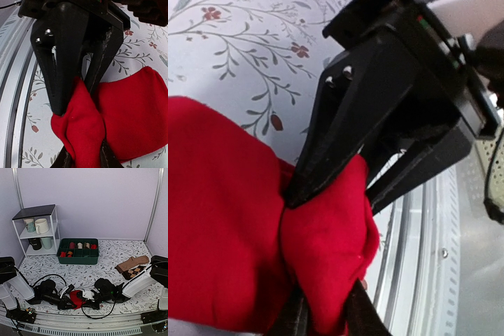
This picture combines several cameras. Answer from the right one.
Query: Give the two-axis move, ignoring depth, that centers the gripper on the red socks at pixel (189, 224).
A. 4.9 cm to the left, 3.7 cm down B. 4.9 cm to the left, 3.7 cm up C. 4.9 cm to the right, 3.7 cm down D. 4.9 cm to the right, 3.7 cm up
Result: B. 4.9 cm to the left, 3.7 cm up
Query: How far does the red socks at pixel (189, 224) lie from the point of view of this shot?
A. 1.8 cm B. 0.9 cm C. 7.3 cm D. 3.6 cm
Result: C. 7.3 cm
